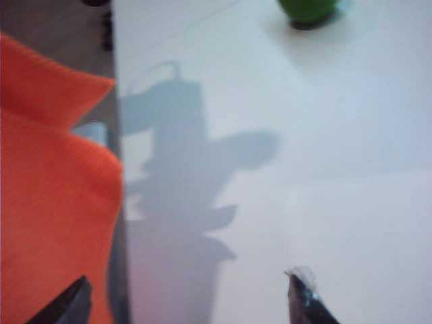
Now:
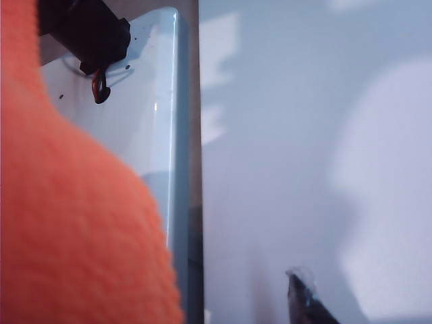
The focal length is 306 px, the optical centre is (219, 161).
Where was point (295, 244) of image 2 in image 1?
[179, 278]
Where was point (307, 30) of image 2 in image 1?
[187, 144]
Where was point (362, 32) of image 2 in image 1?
[216, 146]
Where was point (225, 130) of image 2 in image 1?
[136, 211]
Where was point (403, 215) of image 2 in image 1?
[234, 249]
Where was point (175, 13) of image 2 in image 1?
[101, 128]
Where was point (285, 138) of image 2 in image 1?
[174, 212]
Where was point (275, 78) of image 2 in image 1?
[168, 174]
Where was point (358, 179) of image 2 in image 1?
[213, 232]
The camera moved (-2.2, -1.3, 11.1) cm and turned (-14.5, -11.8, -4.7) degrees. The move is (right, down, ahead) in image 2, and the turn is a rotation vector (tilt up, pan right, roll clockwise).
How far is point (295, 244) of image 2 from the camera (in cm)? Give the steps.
Same point in image 1: (179, 278)
Lens distortion: small
With the camera's turn undone = (179, 278) rotated by (14.5, 11.8, 4.7) degrees = (237, 194)
Shift in x = 237 − 295 = -58 px
Pixels from centre = 237 − 219 = 18 px
Depth = (focal length × move right − pixels from centre × move ahead) / shift = (306 × (-2.2) − 18 × 11.1) / (-58) = (-673.2 − 199.8) / (-58) = -873 / (-58) = 15.1 cm
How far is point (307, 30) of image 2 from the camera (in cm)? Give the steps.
Same point in image 1: (187, 144)
Lens distortion: small
With the camera's turn undone = (187, 144) rotated by (14.5, 11.8, 4.7) degrees = (255, 63)
Shift in x = 255 − 307 = -52 px
Pixels from centre = 255 − 219 = 36 px
Depth = (focal length × move right − pixels from centre × move ahead) / shift = (306 × (-2.2) − 36 × 11.1) / (-52) = (-673.2 − 399.6) / (-52) = -1072.8 / (-52) = 20.6 cm
